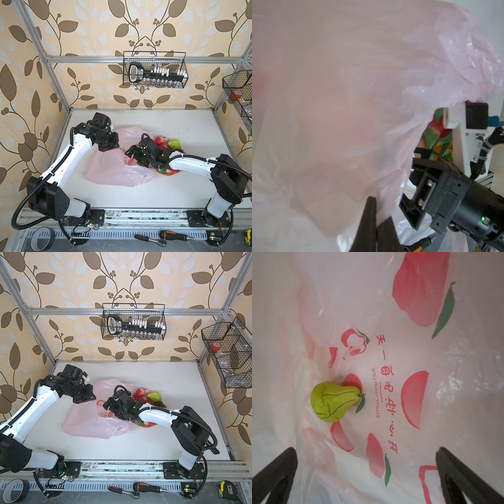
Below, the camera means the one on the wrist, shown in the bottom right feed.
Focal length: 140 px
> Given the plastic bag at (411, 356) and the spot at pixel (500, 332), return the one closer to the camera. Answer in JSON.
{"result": "spot at pixel (500, 332)"}
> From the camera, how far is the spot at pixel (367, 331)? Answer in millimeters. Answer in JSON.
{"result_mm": 196}
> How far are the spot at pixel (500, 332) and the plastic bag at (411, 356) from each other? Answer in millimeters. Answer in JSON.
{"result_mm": 73}
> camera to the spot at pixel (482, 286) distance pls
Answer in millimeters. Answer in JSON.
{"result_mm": 118}
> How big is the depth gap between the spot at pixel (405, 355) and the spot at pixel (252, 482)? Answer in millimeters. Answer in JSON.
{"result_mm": 107}
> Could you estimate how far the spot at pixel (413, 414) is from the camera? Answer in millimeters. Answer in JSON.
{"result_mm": 175}
